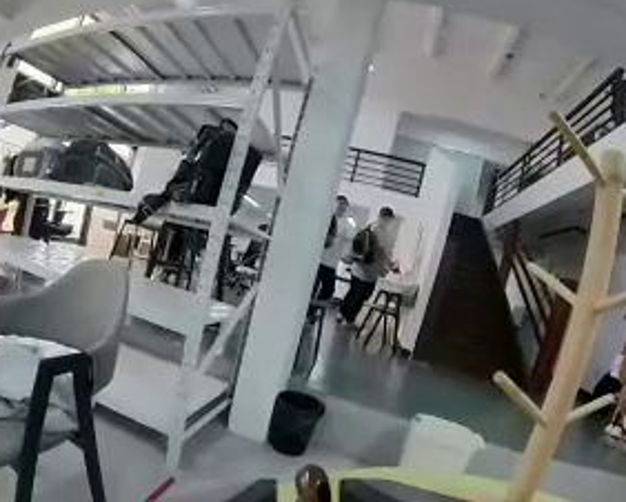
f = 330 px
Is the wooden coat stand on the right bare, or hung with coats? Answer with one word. Bare
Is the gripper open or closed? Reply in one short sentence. It isn't clear from this view whether the gripper is open or closed.
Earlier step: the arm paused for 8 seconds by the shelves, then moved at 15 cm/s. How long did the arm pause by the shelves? 8 seconds
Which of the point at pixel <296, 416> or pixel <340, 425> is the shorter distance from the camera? The point at pixel <296, 416>
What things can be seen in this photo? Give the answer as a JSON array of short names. ["metal shelving unit", "chair", "pillar", "bin", "wooden coat stand", "staircase", "stool", "people", "backpack", "railing"]
